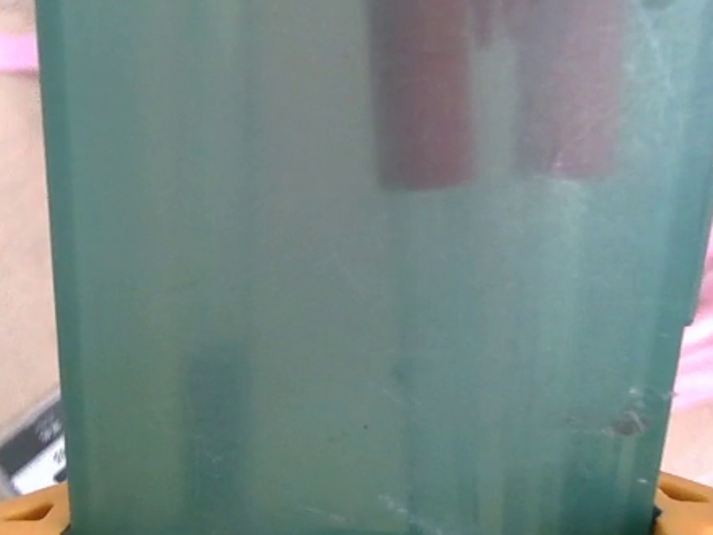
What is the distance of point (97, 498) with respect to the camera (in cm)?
6.5

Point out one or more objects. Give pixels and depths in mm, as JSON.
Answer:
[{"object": "pencil case", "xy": [362, 291], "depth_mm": 61}]

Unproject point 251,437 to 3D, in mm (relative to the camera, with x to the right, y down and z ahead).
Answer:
(-11, 17, 63)

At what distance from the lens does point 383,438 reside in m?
0.06

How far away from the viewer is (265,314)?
0.06m

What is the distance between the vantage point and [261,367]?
62 mm

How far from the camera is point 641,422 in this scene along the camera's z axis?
0.209 feet

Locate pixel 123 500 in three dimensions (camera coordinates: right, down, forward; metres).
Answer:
(-0.024, 0.024, 0.065)

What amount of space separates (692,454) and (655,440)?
26.4cm

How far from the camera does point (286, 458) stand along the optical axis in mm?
64

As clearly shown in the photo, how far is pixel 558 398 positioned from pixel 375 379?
18 mm

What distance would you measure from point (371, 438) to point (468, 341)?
0.01 metres

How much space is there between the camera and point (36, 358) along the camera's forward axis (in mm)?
277

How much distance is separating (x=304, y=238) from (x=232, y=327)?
1.1 cm

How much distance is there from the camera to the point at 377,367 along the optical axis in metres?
0.06
